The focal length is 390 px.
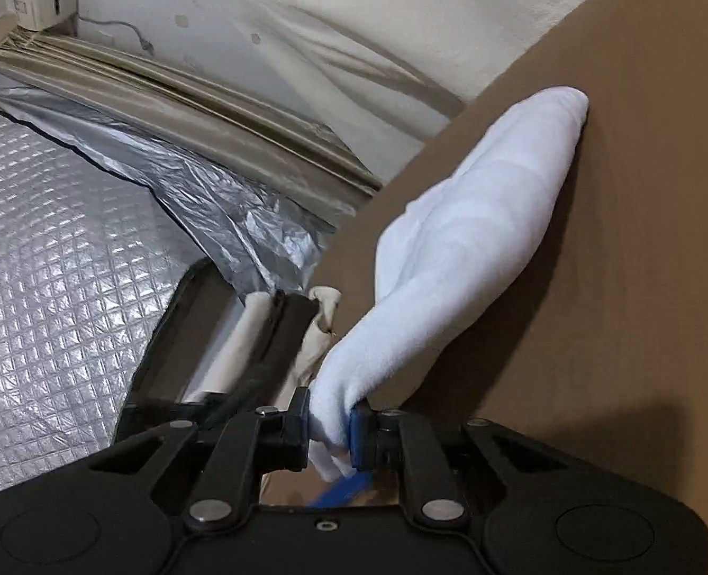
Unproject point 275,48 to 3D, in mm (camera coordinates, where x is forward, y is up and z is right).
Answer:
(770, 534, -163)

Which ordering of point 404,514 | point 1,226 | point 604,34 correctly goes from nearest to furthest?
point 404,514 → point 604,34 → point 1,226

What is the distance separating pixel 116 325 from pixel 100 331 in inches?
2.03

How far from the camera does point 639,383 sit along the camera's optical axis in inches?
5.53

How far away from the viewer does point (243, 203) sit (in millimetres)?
1201

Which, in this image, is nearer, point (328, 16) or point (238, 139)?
point (328, 16)

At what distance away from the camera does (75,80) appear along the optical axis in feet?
3.154

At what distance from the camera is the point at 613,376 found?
156 mm

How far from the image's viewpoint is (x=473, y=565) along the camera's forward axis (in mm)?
45

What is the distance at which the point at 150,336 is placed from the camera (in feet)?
3.345

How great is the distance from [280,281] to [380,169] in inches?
19.66

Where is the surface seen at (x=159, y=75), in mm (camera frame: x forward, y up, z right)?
(1047, 689, -604)

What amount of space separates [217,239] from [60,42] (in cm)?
103.6

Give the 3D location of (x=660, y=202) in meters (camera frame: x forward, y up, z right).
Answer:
(0.168, 0.048, 0.166)

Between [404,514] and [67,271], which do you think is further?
[67,271]

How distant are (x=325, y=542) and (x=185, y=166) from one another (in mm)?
1253

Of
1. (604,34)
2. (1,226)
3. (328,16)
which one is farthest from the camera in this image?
(1,226)

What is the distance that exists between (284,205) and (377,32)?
0.715m

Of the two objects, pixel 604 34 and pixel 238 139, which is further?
pixel 238 139

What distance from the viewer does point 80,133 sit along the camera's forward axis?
0.998 metres

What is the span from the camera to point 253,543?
4.9 centimetres

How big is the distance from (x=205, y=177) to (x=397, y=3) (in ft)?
2.660

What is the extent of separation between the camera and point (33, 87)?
3.099 feet
